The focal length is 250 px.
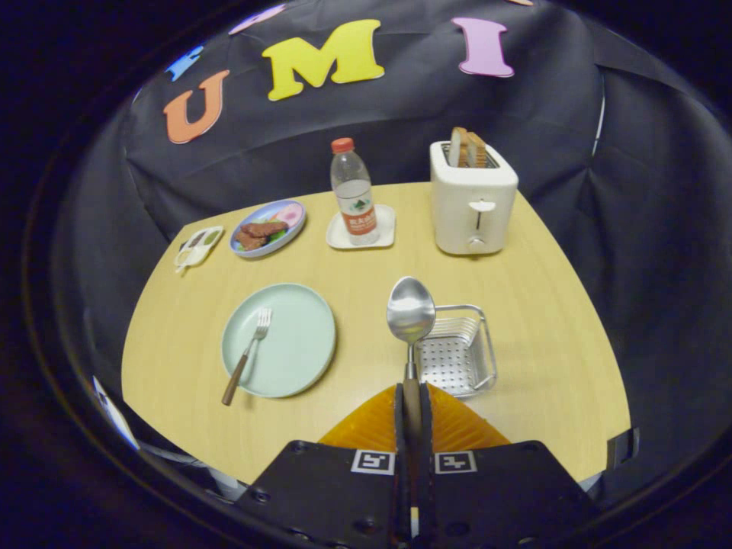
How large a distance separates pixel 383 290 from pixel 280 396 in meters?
0.244

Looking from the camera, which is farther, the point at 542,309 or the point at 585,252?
the point at 585,252

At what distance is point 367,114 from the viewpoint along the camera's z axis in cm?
56.5

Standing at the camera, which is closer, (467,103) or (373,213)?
(373,213)

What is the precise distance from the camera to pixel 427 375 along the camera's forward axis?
0.269 metres

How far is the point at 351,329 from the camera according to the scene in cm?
35.3

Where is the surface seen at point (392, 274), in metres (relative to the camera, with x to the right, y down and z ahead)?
(0.044, -0.001, 0.413)

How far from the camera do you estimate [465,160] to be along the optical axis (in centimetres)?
33.8

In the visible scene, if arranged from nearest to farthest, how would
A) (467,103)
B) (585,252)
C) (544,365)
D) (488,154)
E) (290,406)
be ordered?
(544,365), (290,406), (488,154), (467,103), (585,252)

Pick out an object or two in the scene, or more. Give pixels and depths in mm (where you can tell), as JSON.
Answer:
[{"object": "small white tray", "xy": [339, 235], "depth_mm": 508}, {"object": "white toaster", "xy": [471, 203], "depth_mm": 303}, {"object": "wire cutlery holder", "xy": [467, 365]}, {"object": "pale green plate", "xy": [297, 358], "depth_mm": 328}, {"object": "little white dish", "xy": [197, 248]}, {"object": "counter", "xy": [532, 321], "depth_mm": 288}]

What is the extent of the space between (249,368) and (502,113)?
931mm

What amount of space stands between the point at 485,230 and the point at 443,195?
3.62 inches

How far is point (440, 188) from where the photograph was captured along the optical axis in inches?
12.48

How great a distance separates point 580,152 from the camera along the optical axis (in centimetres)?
47.9

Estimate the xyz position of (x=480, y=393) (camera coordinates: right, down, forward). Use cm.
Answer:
(12.9, 16.5, 23.6)

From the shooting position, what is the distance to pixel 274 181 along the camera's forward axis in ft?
2.468

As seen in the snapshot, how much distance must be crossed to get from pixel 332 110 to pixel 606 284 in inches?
42.27

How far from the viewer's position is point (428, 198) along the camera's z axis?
1.789ft
